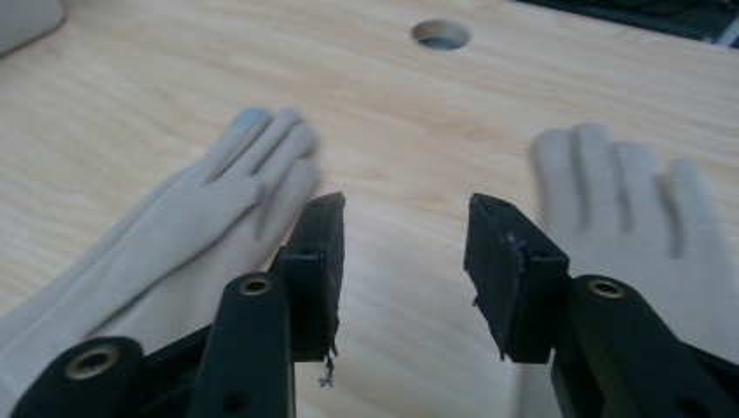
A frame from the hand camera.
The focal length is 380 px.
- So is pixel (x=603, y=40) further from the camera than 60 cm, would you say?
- no
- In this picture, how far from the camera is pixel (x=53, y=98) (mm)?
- roughly 270 mm
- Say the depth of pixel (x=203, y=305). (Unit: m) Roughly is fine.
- roughly 0.17 m
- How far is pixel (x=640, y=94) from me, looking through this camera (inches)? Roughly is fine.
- roughly 11 in
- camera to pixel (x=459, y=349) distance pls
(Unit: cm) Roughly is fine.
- roughly 17 cm
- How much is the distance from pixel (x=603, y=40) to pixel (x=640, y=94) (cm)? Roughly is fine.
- roughly 7 cm
